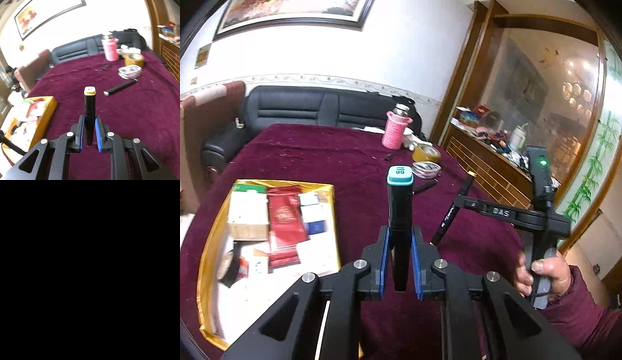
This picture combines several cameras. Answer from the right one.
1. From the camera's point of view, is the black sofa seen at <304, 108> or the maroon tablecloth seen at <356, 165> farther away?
The black sofa.
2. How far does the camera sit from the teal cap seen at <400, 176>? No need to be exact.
Roughly 9cm.
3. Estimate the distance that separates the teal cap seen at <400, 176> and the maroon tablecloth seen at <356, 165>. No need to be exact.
It's about 43cm.
